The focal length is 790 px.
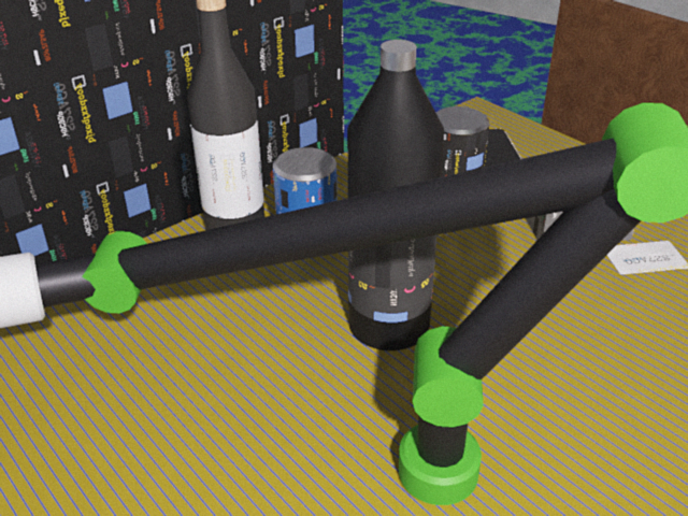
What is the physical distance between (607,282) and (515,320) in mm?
398

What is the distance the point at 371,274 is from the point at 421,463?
193 mm

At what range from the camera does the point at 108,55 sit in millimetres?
1230

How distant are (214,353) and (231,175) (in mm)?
216

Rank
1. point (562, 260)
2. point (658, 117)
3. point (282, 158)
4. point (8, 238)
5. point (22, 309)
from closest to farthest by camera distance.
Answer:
1. point (658, 117)
2. point (562, 260)
3. point (22, 309)
4. point (282, 158)
5. point (8, 238)

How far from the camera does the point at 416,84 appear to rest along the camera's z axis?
68.0 cm

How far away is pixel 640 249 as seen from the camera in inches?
37.65

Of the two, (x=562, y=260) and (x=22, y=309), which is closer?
(x=562, y=260)

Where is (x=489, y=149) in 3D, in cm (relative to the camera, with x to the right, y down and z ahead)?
(21.1, -15.6, 114.3)

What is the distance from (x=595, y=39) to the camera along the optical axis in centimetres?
133.1

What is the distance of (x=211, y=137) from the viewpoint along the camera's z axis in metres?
0.885

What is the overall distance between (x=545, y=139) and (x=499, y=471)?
63.3cm

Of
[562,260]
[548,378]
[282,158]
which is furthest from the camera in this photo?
[282,158]

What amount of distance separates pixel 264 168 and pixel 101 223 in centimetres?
34.5

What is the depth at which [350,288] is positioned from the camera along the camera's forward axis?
2.648 ft

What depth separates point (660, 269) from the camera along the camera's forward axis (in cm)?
92.5

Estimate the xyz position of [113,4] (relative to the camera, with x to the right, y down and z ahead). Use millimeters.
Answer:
(-350, -384, 1198)

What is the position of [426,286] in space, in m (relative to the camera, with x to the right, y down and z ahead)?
(0.082, 0.028, 0.789)

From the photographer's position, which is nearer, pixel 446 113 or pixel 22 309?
pixel 22 309

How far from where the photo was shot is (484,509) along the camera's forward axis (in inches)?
26.17

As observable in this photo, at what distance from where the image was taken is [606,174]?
48.8 cm

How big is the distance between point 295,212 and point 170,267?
0.134 meters
